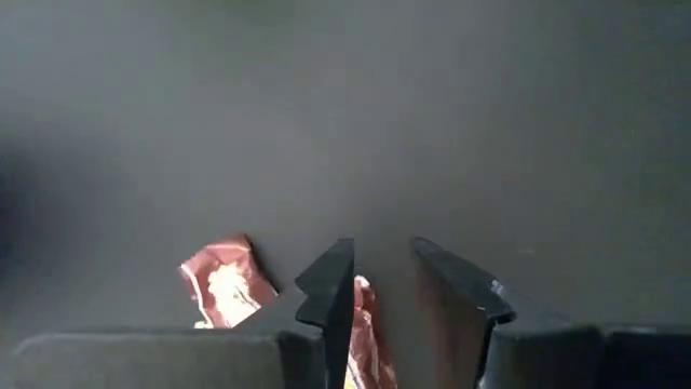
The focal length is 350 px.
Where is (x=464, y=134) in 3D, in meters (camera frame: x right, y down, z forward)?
(0.061, -0.033, 0.184)

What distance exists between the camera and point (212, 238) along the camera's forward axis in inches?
7.26

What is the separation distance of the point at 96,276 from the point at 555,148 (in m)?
0.252

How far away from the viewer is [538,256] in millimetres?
179

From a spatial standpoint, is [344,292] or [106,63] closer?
[344,292]

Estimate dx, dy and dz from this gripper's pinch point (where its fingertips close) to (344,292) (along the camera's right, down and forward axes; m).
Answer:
(-0.011, 0.003, -0.028)

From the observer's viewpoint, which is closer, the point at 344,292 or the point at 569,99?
the point at 344,292

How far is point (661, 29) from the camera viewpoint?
0.183 meters

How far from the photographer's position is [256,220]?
0.184 meters

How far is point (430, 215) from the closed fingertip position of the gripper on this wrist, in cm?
8.0

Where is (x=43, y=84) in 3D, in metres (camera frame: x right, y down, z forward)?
(-0.169, -0.063, 0.192)

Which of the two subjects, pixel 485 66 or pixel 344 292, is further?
pixel 485 66

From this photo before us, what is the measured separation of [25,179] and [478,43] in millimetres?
257

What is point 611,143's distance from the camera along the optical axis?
0.181m

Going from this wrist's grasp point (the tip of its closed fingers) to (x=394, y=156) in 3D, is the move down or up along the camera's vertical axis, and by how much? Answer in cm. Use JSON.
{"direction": "up", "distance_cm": 4.1}

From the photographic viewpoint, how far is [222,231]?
7.27 inches

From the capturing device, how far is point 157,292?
184 mm

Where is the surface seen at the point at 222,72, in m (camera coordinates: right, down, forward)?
(-0.068, -0.068, 0.189)

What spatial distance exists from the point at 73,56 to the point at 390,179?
0.188 metres

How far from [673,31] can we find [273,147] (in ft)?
0.721

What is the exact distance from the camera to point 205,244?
184mm

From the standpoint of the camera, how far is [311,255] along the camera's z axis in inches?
7.19

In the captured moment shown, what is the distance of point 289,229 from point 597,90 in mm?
178

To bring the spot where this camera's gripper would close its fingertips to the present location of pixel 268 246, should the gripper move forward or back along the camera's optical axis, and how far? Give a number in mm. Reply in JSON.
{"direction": "forward", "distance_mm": 74}

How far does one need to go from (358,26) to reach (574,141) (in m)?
0.129
